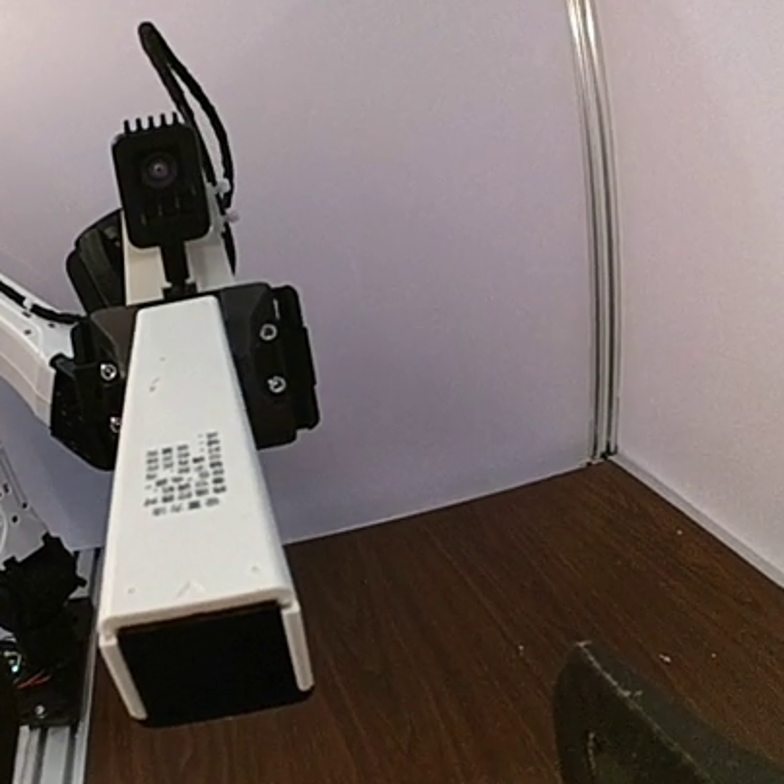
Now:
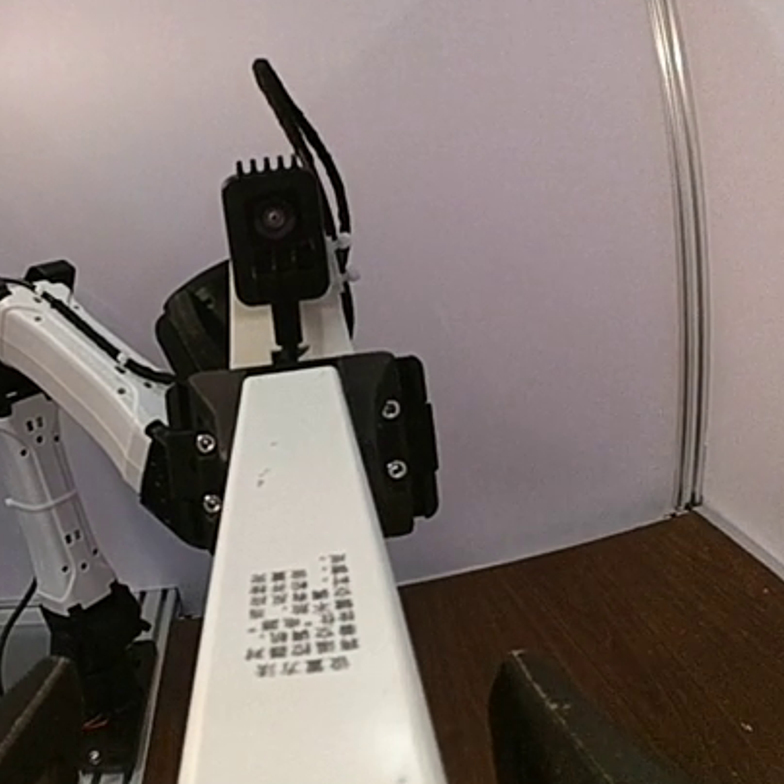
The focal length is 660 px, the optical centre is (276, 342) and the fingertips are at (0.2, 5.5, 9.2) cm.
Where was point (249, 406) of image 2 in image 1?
[142, 332]
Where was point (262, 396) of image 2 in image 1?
[153, 323]
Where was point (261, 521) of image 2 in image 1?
[153, 415]
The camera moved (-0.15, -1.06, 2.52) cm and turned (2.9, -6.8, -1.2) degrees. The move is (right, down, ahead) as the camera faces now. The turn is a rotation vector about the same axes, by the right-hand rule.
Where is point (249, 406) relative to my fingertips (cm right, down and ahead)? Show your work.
In image 1: (142, 332)
Lens distortion: small
With the camera's turn undone = (142, 332) rotated by (-2.9, 6.8, 1.2) degrees = (222, 363)
Shift in y = 363 - 406 = -43 px
Pixels from centre = 363 - 342 = 21 px
Depth = (focal length * move down - pixels from centre * move ahead) / shift = (660 * (-1.06) - 21 * 2.52) / (-43) = (-699.6 - 52.92) / (-43) = -752.52 / (-43) = 17.5 cm
Right of the camera = (x - centre x) * depth / focal length = (249 - 276) * 17.5 / 660 = -0.7 cm
Down from the camera = (y - centre y) * depth / focal length = (406 - 342) * 17.5 / 660 = 1.7 cm
Offset = (right, down, depth) - fingertips = (-0.7, 1.7, 17.5) - (0.2, 5.5, 9.2) = (-0.9, -3.8, 8.3) cm
Between the fingers? no
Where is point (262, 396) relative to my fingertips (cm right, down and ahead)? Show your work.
In image 1: (153, 323)
Lens distortion: small
With the camera's turn undone = (153, 323) rotated by (-2.9, 6.8, 1.2) degrees = (233, 355)
Shift in y = 355 - 396 = -41 px
Pixels from centre = 355 - 342 = 13 px
Depth = (focal length * move down - pixels from centre * move ahead) / shift = (660 * (-1.06) - 13 * 2.52) / (-41) = (-699.6 - 32.76) / (-41) = -732.36 / (-41) = 17.9 cm
Right of the camera = (x - centre x) * depth / focal length = (262 - 276) * 17.9 / 660 = -0.4 cm
Down from the camera = (y - centre y) * depth / focal length = (396 - 342) * 17.9 / 660 = 1.5 cm
Offset = (right, down, depth) - fingertips = (-0.4, 1.5, 17.9) - (0.2, 5.5, 9.2) = (-0.6, -4.0, 8.7) cm
Between the fingers? no
